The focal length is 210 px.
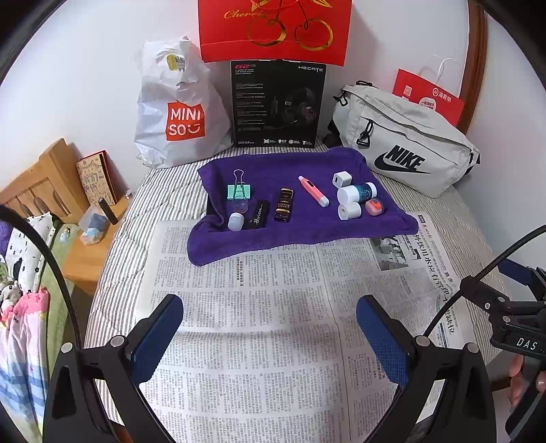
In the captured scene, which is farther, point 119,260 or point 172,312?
point 119,260

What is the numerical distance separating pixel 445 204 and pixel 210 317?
602mm

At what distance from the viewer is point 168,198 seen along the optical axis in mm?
393

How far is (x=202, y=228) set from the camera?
0.291 metres

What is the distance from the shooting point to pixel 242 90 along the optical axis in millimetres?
383

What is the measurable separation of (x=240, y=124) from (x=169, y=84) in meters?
0.217

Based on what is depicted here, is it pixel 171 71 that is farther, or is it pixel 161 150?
pixel 161 150

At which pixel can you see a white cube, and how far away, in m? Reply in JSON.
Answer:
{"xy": [341, 178], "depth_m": 0.385}

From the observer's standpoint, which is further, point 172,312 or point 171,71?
point 171,71

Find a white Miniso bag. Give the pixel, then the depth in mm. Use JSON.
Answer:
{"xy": [177, 112], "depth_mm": 345}

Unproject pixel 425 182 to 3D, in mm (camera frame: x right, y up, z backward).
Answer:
(378, 134, -395)

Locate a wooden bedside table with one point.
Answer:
(81,245)

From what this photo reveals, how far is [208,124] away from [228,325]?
1.258 feet

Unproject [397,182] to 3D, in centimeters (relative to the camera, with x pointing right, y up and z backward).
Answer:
(32.1, 13.8, -44.5)

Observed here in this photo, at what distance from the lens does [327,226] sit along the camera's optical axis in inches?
11.83

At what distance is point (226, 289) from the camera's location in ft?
0.901

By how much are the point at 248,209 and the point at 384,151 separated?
0.338 meters

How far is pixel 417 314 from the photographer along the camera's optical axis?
9.36 inches

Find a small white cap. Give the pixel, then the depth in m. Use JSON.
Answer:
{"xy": [235, 222], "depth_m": 0.319}

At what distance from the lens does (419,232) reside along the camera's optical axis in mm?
339

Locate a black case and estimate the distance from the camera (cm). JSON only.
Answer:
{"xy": [259, 215], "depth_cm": 33.9}

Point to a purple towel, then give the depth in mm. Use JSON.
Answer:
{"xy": [297, 228], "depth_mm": 297}

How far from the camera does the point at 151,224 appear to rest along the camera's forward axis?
34.7cm
